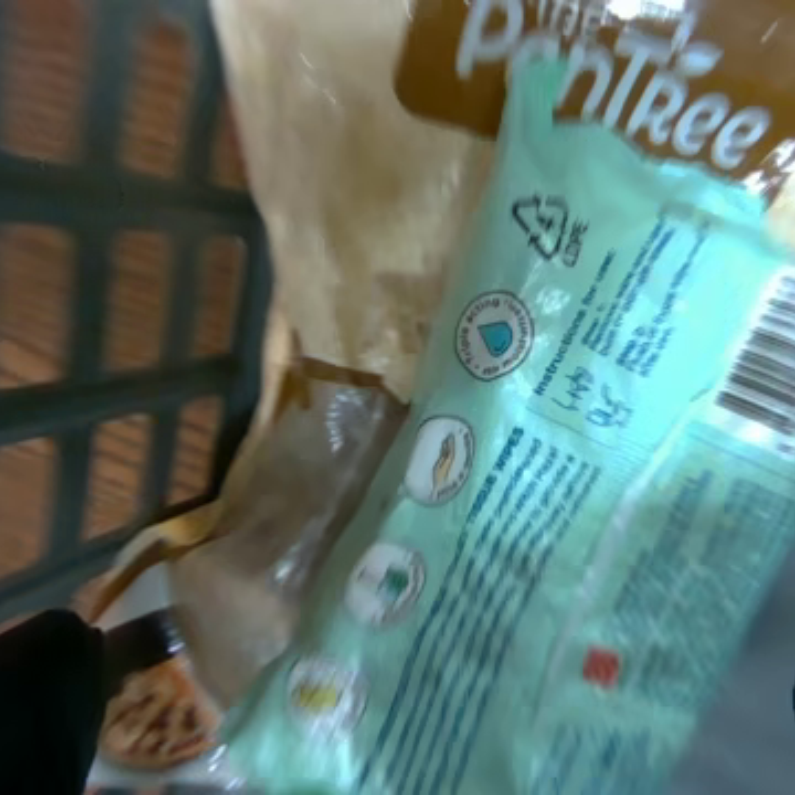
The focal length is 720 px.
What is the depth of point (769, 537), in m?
0.117
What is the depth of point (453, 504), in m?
0.112
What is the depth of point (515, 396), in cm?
11.0
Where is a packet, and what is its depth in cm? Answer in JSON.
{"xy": [557, 555], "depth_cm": 11.5}
